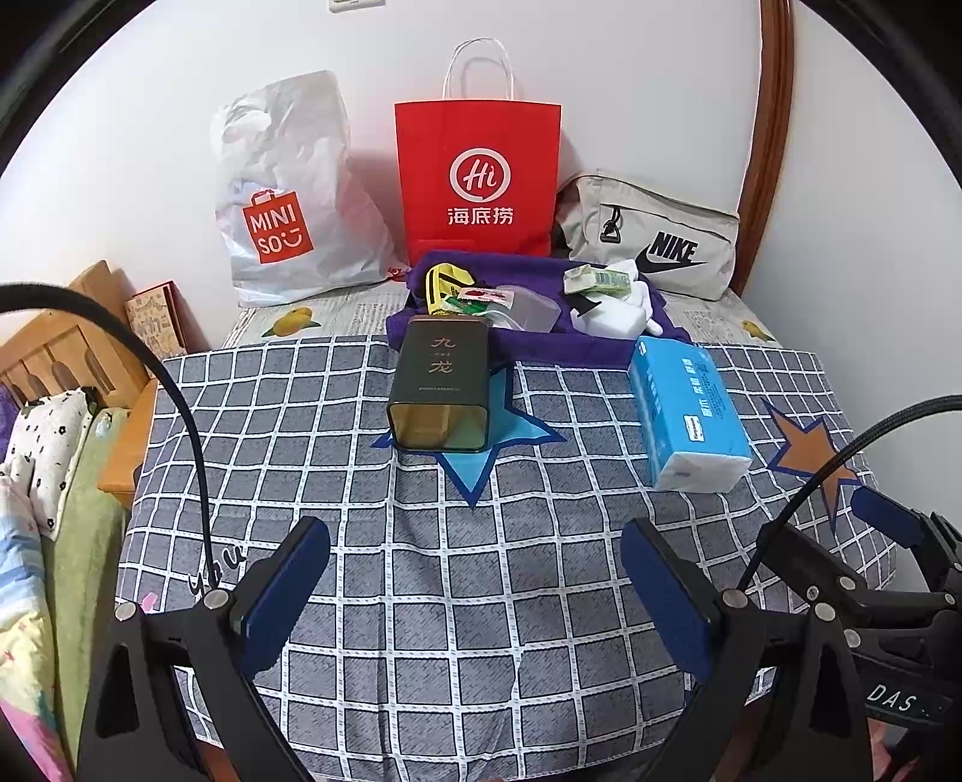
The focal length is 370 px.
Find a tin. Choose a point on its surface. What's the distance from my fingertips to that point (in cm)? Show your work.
Where the fingertips would meet: pixel (474, 514), depth ≈ 13.1 cm
Tin: pixel (439, 385), depth ≈ 28.9 cm
Ahead = object depth − fingertip depth = 28.9 − 13.1 = 15.8 cm
Right of the fingertips ≈ -2.8 cm
Down from the fingertips ≈ -6.0 cm
Total distance = √(ahead² + right² + down²) = √(15.8² + (-2.8)² + (-6.0)²) = 17.1 cm
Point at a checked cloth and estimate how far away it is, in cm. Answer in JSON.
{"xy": [481, 601], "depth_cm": 23.6}
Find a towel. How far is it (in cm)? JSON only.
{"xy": [601, 349], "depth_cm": 38.2}
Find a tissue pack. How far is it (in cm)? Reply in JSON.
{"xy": [685, 409], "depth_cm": 28.2}
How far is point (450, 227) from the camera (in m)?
0.503
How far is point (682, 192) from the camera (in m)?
0.568
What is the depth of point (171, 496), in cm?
26.4
